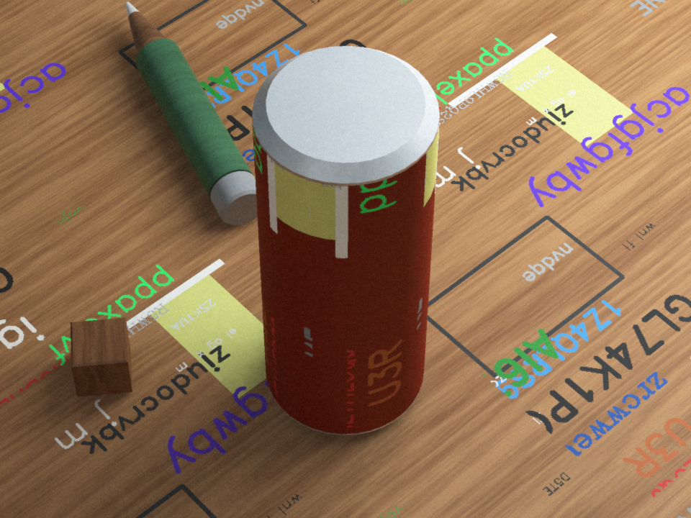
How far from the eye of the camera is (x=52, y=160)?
0.69 meters

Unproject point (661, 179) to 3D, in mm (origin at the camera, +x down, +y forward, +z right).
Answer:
(-29, 683, 116)

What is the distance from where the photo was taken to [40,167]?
0.69m

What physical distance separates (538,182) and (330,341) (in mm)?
147

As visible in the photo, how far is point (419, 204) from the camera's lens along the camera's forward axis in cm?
53.3

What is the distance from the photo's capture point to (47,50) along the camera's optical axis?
0.72m

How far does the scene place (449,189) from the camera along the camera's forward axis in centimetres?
67.9

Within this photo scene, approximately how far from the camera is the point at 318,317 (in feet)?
1.84

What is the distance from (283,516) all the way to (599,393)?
0.12m

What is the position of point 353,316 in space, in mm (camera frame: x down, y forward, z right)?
(17, 557, 2)

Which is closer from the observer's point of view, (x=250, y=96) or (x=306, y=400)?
(x=306, y=400)

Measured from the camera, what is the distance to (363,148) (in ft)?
1.68

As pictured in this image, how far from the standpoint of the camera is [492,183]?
0.68 m

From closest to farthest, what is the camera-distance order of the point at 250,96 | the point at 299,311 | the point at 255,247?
the point at 299,311, the point at 255,247, the point at 250,96

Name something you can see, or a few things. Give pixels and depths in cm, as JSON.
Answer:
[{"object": "cube", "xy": [101, 357], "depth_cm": 61.0}, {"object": "marker", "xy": [194, 122], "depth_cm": 67.6}]

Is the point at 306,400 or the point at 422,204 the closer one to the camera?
the point at 422,204

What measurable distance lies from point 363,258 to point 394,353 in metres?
0.05

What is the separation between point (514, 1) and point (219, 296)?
0.18m
